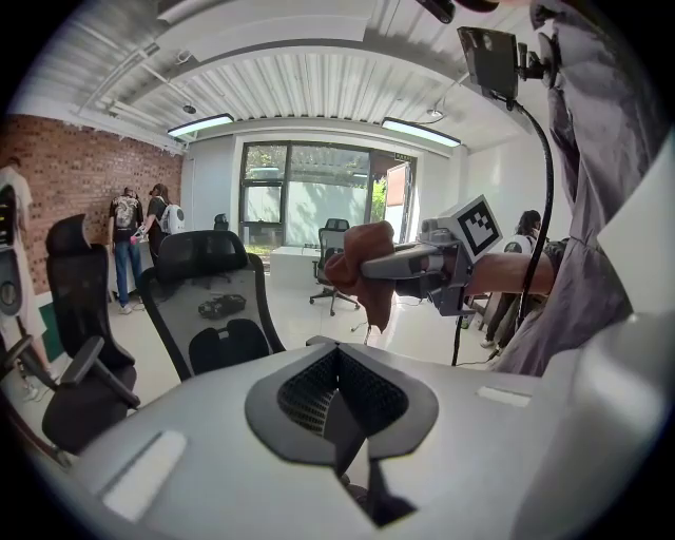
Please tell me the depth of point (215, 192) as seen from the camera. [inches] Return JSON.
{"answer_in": 95.6}
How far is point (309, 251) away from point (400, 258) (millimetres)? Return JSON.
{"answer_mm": 2565}
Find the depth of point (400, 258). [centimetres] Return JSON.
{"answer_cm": 18.8}
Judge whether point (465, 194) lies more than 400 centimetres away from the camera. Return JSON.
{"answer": false}
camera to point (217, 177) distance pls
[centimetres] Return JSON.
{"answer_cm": 235.7}
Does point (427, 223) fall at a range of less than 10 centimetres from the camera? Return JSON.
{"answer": false}
